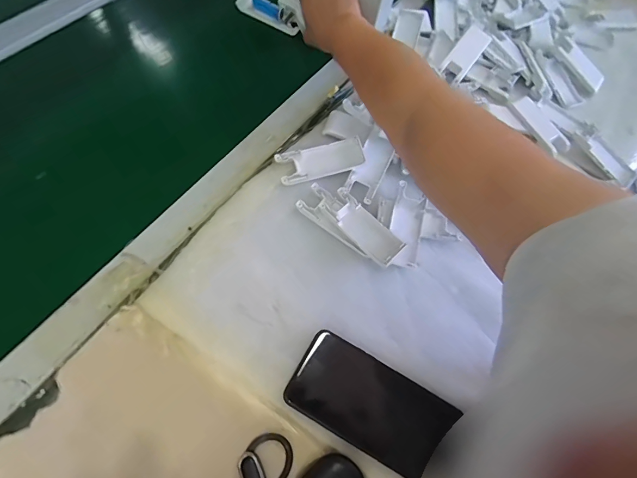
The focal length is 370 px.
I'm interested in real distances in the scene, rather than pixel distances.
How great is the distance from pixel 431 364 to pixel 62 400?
343 mm

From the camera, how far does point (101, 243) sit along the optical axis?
0.552 m

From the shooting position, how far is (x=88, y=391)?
0.338m

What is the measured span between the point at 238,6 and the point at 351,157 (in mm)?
326

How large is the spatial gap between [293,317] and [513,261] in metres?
0.223

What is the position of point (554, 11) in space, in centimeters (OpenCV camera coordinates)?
(41.6, -40.1, 63.3)

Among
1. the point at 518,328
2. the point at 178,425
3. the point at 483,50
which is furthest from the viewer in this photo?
the point at 483,50

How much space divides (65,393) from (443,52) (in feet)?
2.036

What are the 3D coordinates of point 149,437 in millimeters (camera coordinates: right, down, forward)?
(-149, 176, 333)

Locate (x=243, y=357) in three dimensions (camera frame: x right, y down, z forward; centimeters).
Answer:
(-7.2, 11.6, 36.2)

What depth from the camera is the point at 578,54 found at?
556 mm

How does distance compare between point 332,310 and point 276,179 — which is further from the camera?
point 276,179

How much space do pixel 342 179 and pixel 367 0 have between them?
23.8cm

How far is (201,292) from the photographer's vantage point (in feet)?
1.240

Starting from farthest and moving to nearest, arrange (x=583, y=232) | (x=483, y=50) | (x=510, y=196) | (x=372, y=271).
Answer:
(x=483, y=50) > (x=372, y=271) > (x=510, y=196) > (x=583, y=232)

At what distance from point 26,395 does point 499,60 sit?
695 mm

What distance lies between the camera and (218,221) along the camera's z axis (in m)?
0.411

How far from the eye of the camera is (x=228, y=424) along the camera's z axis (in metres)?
0.344

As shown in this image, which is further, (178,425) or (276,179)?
(276,179)

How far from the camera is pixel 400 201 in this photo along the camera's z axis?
0.434m

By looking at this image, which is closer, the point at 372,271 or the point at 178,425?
the point at 178,425

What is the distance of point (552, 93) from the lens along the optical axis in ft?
1.805

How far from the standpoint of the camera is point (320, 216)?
0.424 meters
